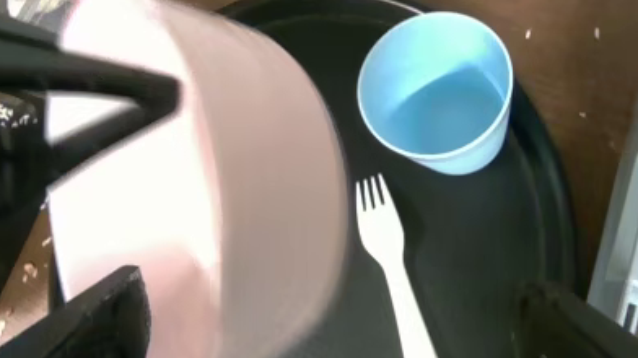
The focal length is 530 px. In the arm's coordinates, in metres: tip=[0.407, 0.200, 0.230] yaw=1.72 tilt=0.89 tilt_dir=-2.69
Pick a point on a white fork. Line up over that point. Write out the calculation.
White fork: at (380, 225)
Spot straight below the gripper: (468, 319)
Offset right in the image: about -0.046 m
Offset up in the image: about 0.052 m
Image right, in the arm's axes = (cos(yaw), sin(yaw)) = (cos(1.72), sin(1.72)) = (-0.149, 0.989)
Image up, in the arm's axes = (-sin(yaw), cos(yaw)) = (-0.989, -0.149)
Move = offset right * image right + offset up * image up = -0.046 * (-0.149, 0.989) + 0.052 * (-0.989, -0.149) = (-0.045, -0.053) m
New position = tip + move = (0.407, 0.200) + (-0.045, -0.053) = (0.362, 0.147) m
Distance to move = sqrt((-0.045)^2 + (-0.053)^2) = 0.070 m
Already lined up (within 0.02 m)? 0.070 >= 0.02, so no
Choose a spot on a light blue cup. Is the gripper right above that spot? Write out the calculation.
Light blue cup: at (433, 87)
Spot straight below the gripper: (468, 319)
Offset right in the image: about -0.003 m
Offset up in the image: about 0.127 m
Image right, in the arm's axes = (cos(yaw), sin(yaw)) = (cos(1.72), sin(1.72)) = (-0.149, 0.989)
Image up, in the arm's axes = (-sin(yaw), cos(yaw)) = (-0.989, -0.149)
Move = offset right * image right + offset up * image up = -0.003 * (-0.149, 0.989) + 0.127 * (-0.989, -0.149) = (-0.125, -0.022) m
New position = tip + move = (0.407, 0.200) + (-0.125, -0.022) = (0.282, 0.178) m
Distance to move = sqrt((-0.125)^2 + (-0.022)^2) = 0.127 m
Lined up (within 0.02 m)? 0.127 >= 0.02, so no
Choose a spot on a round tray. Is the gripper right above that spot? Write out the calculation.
Round tray: at (487, 227)
Spot straight below the gripper: (468, 319)
Offset right in the image: about 0.016 m
Offset up in the image: about 0.050 m
Image right, in the arm's axes = (cos(yaw), sin(yaw)) = (cos(1.72), sin(1.72)) = (-0.149, 0.989)
Image up, in the arm's axes = (-sin(yaw), cos(yaw)) = (-0.989, -0.149)
Move = offset right * image right + offset up * image up = 0.016 * (-0.149, 0.989) + 0.050 * (-0.989, -0.149) = (-0.052, 0.008) m
New position = tip + move = (0.407, 0.200) + (-0.052, 0.008) = (0.355, 0.208) m
Distance to move = sqrt((-0.052)^2 + 0.008^2) = 0.053 m
Lined up (within 0.02 m)? 0.053 >= 0.02, so no
